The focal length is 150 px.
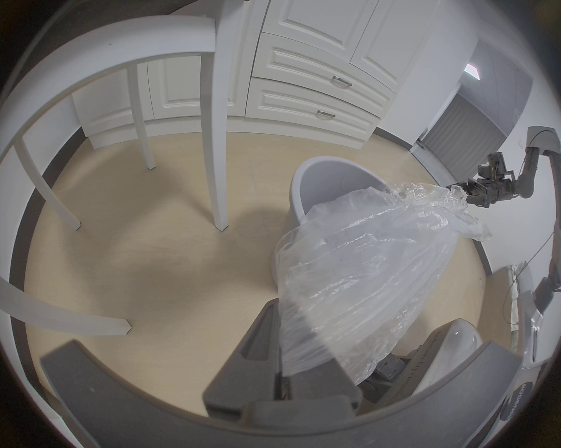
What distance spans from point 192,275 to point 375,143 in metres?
1.682

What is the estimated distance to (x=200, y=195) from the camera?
411 mm

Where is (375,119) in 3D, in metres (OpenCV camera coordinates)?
(0.571, -0.636, 0.701)

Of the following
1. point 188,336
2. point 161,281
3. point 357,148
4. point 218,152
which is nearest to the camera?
point 218,152

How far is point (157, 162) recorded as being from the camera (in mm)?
435

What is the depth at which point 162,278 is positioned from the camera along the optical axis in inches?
10.65

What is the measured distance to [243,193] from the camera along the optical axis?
45.5 centimetres

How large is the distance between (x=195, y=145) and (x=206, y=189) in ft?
0.889

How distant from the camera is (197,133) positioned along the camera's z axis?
578 mm

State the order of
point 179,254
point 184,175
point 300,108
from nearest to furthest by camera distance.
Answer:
point 179,254
point 184,175
point 300,108

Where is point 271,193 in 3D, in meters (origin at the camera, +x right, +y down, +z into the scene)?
(-0.030, -0.101, 0.483)

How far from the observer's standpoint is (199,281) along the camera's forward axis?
0.293m

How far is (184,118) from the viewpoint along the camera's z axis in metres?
0.501

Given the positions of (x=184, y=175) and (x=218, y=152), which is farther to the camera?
(x=184, y=175)

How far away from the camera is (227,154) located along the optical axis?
0.542m

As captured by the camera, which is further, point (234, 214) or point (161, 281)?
point (234, 214)

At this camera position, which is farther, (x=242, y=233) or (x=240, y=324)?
(x=242, y=233)

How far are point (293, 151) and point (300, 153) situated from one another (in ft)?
0.119

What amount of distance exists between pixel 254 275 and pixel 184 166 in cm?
44.2

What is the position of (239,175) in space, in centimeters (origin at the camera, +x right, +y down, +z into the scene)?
(-14.0, -16.7, 49.2)

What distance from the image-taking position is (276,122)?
0.654 metres

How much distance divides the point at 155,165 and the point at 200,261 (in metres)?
0.401

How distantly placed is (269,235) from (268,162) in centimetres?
32.1
